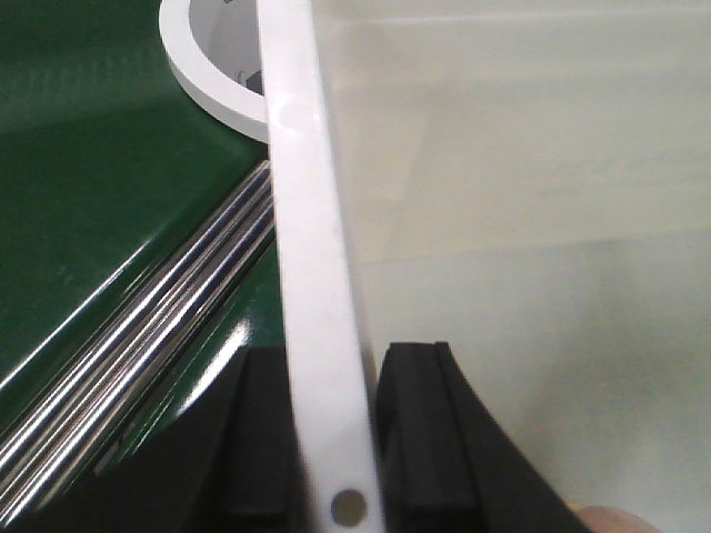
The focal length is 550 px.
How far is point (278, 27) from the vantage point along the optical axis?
152 millimetres

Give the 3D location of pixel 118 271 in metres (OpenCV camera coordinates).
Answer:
(-0.213, 0.029, 0.539)

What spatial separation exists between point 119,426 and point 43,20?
0.66m

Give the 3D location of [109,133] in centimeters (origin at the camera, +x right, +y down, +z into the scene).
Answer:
(-27.1, -13.0, 66.2)

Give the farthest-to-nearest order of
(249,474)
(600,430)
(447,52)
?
(600,430), (447,52), (249,474)

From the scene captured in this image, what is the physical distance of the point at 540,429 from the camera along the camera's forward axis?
0.31 meters

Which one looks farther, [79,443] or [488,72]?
[79,443]

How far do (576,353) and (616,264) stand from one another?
70 mm

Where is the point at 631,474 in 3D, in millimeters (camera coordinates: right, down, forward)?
(161, 126, 299)

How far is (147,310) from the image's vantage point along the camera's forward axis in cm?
51.3

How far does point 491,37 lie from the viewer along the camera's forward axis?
0.24 m

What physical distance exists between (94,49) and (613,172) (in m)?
0.72

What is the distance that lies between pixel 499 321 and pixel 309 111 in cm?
24.7

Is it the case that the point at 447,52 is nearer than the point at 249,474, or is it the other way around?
the point at 249,474

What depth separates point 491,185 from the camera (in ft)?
0.98

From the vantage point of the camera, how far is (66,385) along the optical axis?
469 millimetres

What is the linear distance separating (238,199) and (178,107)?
0.585 feet

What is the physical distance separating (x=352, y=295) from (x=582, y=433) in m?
0.26

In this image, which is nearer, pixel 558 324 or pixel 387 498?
pixel 387 498

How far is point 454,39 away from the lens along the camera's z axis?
9.37 inches

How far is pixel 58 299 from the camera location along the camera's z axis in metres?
0.52

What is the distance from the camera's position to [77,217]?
1.902ft

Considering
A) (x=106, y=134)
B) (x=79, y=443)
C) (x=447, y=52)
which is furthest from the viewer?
(x=106, y=134)
